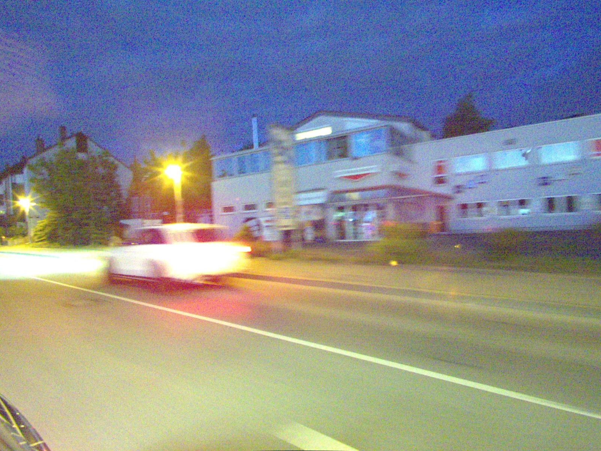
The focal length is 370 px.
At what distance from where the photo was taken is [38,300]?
8181 mm

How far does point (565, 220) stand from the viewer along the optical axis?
74.5 feet

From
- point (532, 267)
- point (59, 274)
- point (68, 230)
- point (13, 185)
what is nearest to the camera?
point (532, 267)

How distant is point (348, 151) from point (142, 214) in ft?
76.1

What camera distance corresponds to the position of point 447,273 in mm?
9211

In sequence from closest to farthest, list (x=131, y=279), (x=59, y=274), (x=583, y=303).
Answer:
(x=583, y=303) < (x=131, y=279) < (x=59, y=274)

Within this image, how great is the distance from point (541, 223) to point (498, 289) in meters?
19.8

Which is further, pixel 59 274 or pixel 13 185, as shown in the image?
pixel 13 185

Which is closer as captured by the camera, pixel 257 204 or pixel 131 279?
pixel 131 279

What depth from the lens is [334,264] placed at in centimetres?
1180

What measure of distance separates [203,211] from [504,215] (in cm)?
3002

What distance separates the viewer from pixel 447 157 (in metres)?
26.3

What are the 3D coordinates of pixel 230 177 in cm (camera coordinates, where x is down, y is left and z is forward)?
(-365, 552, 2959)

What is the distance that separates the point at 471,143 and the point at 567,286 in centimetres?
2063

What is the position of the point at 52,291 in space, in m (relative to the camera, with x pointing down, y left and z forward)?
(1.65, 6.34, 9.63)

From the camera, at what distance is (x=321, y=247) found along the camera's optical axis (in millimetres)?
22645

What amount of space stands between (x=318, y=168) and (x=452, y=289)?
61.8 feet

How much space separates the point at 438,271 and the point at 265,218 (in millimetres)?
19609

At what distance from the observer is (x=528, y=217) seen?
936 inches

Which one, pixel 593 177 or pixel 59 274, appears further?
pixel 593 177

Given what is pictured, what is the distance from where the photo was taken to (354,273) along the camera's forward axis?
10.1 meters

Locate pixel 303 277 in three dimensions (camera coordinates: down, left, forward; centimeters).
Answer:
(132, -8, 979)

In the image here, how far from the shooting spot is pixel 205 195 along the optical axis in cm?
4106
